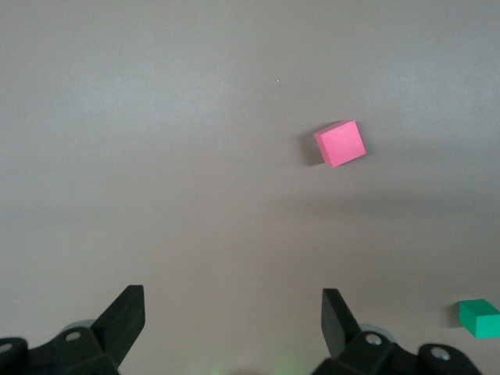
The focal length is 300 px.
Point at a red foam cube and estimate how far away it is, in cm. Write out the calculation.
Location: (339, 141)
Opposite edges: (333, 124), (347, 161)
Size in the image = √((347 − 333)² + (161 − 124)²) = 40 px
Actual size ≈ 6.4 cm
Depth = focal length × actual size / size in the image = 300 × 6.4 / 40 = 48.0 cm
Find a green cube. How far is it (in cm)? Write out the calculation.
Location: (478, 316)
Opposite edges: (479, 299), (479, 337)
Size in the image = 337 − 299 = 38 px
Actual size ≈ 7.3 cm
Depth = focal length × actual size / size in the image = 300 × 7.3 / 38 = 57.6 cm
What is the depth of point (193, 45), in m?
0.520
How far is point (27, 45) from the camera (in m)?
0.527
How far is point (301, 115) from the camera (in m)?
0.541
